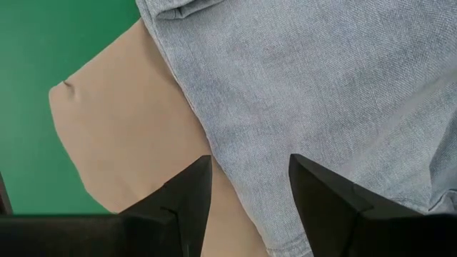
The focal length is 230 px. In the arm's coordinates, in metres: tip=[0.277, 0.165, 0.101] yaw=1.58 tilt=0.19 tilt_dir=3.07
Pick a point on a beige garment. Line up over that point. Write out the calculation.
Beige garment: pixel (131, 133)
Spot straight below the gripper: (242, 139)
Offset right in the image ≈ -0.084 m
Offset up in the image ≈ 0.004 m
Image right, in the arm's axes = (cos(yaw), sin(yaw)) = (cos(1.58), sin(1.58)) = (-0.009, 1.000)
Image up, in the arm's axes = (-sin(yaw), cos(yaw)) = (-1.000, -0.009)
Move = offset right × image right + offset up × image up = -0.084 × (-0.009, 1.000) + 0.004 × (-1.000, -0.009) = (-0.003, -0.084) m
Goal = tip + move = (0.277, 0.165) + (-0.003, -0.084) = (0.274, 0.081) m
Length of the move = √((-0.003)² + (-0.084)²) = 0.084 m
Lined up already (within 0.02 m)? 0.084 ≥ 0.02, so no
